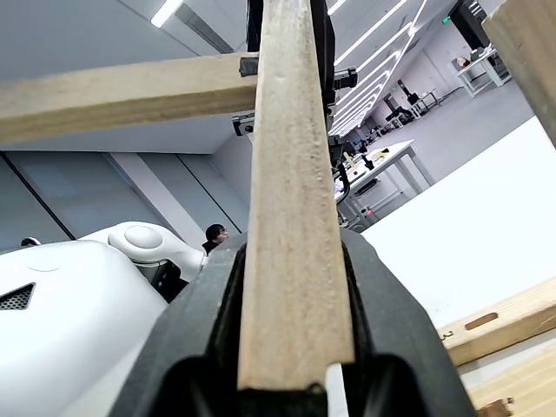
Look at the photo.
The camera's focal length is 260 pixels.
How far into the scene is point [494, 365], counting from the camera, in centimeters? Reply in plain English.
From the lens, point [494, 365] is about 22.8 cm away.
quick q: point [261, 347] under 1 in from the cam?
No
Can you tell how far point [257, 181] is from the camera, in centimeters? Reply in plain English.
Looking through the camera, point [257, 181] is about 7.5 cm away.
